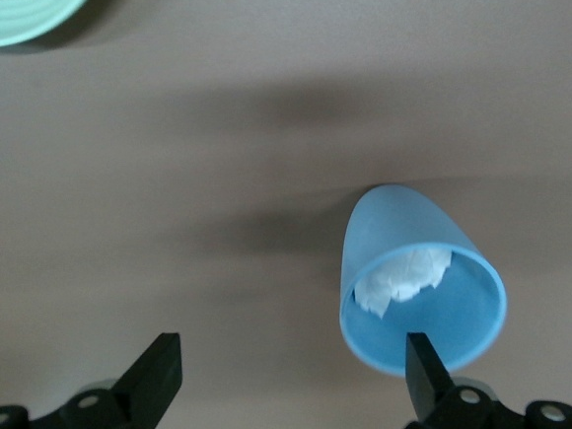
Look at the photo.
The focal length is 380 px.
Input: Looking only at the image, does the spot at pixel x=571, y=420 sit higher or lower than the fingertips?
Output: Lower.
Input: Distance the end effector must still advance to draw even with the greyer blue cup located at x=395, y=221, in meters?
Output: 0.042 m.
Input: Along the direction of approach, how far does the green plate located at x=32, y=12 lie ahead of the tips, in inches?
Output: 2.4 in.
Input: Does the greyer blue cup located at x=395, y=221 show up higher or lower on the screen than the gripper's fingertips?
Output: Higher.
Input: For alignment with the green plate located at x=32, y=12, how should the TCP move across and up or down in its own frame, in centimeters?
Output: Left 15.0 cm, up 16.0 cm.
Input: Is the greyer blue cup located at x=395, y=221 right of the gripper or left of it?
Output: Right.
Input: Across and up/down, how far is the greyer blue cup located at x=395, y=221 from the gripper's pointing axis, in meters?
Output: Right 0.051 m, up 0.046 m.
